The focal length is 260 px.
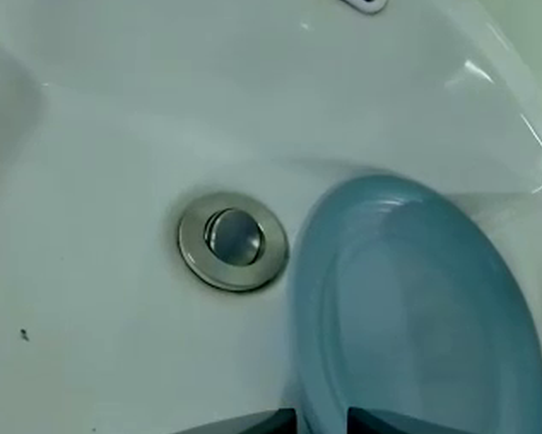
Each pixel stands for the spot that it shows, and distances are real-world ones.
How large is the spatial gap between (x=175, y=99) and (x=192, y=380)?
15.4cm

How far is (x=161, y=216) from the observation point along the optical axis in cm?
13.5

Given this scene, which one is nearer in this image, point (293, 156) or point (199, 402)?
point (199, 402)

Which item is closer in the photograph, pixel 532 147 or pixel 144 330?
pixel 144 330

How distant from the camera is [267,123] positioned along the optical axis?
0.17m

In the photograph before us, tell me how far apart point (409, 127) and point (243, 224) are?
0.435ft

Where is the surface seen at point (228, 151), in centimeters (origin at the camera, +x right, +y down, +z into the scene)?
(-2.7, -4.2, 16.8)

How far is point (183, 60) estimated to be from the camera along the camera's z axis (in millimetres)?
145

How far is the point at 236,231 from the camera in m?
0.15

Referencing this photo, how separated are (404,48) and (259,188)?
125mm

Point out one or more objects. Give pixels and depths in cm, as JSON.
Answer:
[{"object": "drain", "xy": [231, 240], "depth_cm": 14.4}]

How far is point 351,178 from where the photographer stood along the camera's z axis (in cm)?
18.9

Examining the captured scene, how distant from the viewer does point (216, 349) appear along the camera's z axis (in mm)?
110

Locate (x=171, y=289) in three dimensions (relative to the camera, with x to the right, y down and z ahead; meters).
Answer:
(-0.048, 0.033, 0.118)

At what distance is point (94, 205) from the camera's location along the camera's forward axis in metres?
0.12

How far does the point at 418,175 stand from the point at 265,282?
0.496ft

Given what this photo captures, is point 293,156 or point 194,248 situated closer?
point 194,248

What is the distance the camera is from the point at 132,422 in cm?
7.9
